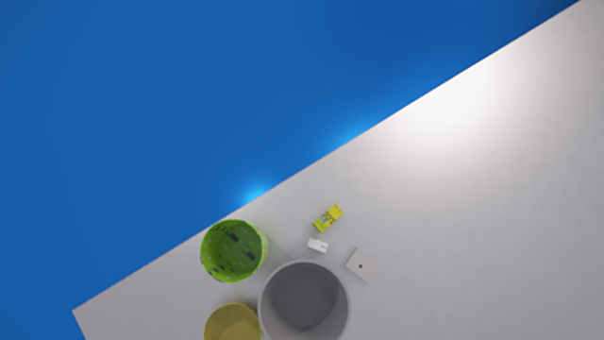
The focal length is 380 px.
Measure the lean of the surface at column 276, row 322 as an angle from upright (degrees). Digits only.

10

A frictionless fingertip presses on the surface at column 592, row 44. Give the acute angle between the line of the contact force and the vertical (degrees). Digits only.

0

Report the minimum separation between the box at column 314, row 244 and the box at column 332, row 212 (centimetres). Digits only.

1.5

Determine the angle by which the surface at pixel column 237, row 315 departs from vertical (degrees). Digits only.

90

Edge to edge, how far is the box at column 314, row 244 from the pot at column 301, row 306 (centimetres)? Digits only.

2.4

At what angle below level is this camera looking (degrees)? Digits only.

80

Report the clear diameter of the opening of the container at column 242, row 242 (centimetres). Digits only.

10.9

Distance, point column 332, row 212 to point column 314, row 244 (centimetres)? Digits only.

7.7

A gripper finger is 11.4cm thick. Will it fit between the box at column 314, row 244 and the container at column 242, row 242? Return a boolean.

False

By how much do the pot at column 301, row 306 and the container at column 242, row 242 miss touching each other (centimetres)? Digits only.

2.3

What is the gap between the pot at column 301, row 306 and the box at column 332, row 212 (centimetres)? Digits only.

5.3

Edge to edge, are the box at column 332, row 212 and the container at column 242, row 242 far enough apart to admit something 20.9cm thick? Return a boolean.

False

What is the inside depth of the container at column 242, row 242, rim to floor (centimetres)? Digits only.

13.2

